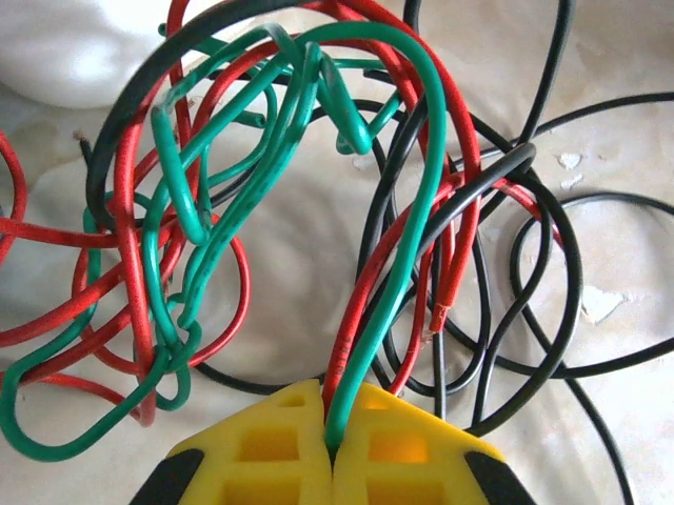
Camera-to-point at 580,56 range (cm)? 18.2
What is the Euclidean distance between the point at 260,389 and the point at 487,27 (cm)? 18.0
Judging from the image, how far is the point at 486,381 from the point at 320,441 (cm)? 8.4
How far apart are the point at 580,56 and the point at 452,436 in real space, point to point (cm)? 18.7
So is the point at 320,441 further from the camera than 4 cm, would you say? Yes.
